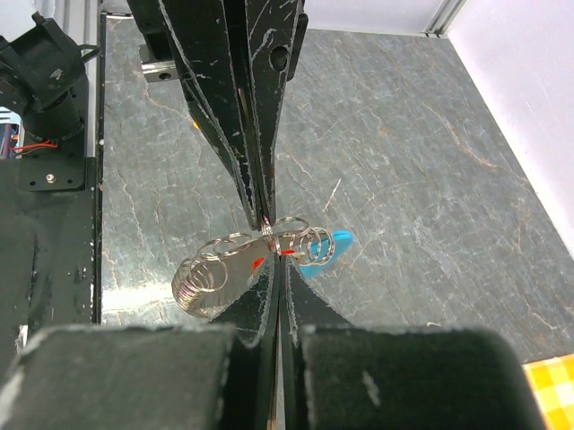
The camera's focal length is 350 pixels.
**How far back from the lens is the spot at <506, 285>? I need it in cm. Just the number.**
51.6

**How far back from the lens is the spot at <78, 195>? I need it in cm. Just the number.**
43.2

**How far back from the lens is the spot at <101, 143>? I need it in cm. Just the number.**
48.0

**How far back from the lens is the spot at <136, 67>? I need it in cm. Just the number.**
54.8

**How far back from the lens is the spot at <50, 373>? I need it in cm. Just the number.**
3.1

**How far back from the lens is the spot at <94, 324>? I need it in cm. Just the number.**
37.5

